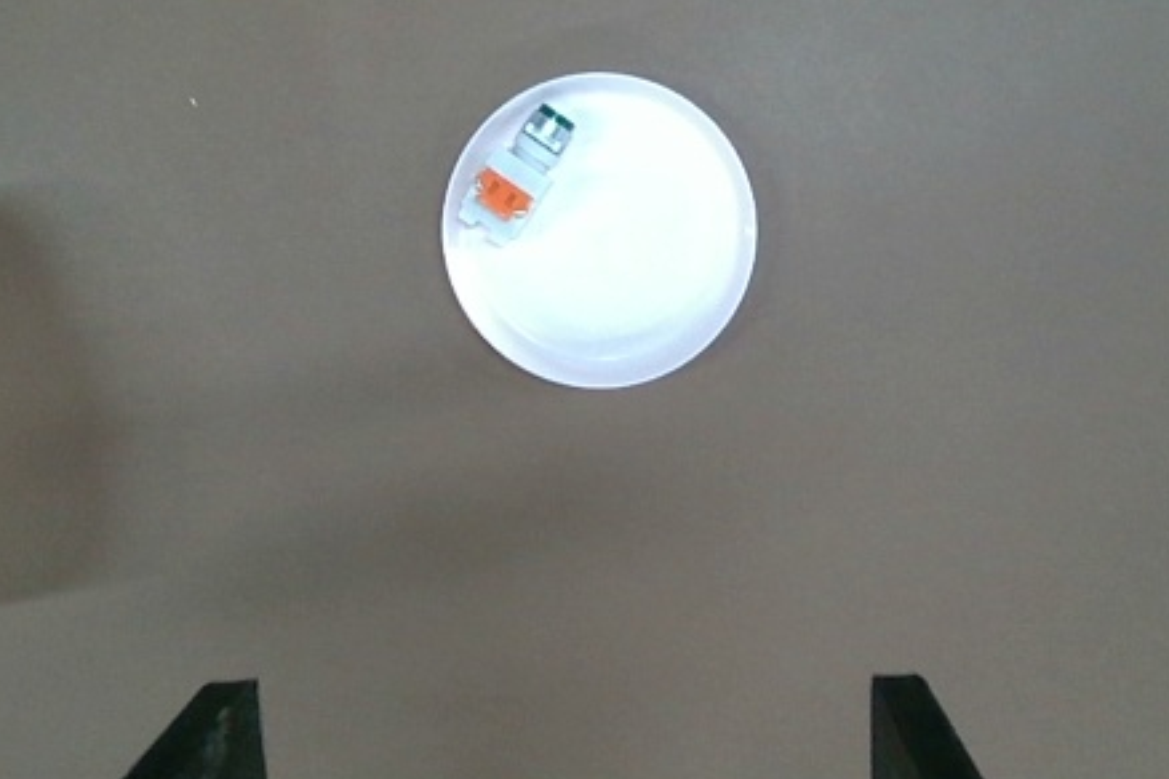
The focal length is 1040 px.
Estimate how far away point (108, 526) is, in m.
0.651
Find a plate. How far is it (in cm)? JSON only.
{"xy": [625, 270], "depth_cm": 62.6}
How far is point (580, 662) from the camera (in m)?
0.655
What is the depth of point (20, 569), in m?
0.655
